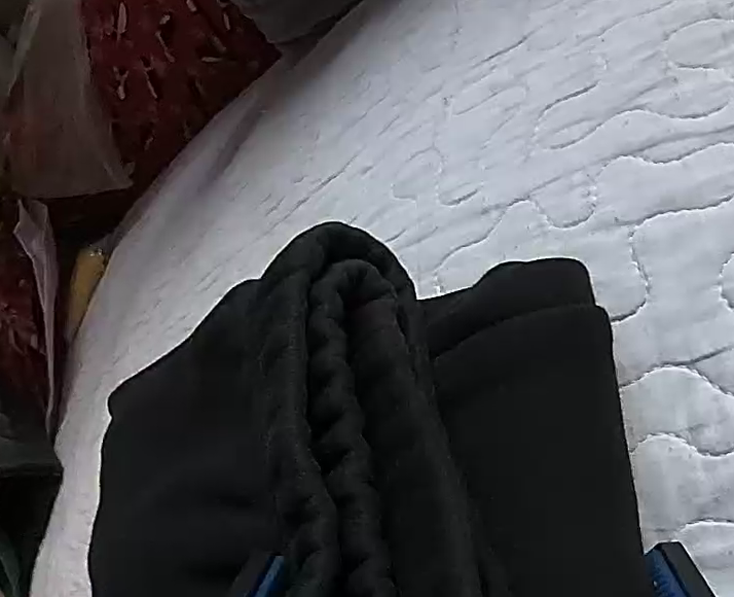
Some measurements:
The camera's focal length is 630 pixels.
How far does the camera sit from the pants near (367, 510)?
It's about 0.106 meters away.
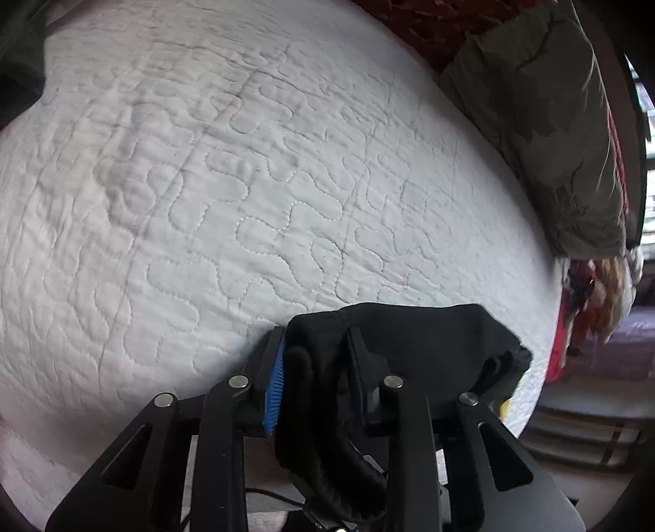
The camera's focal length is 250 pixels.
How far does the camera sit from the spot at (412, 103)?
It's about 0.195 meters away.
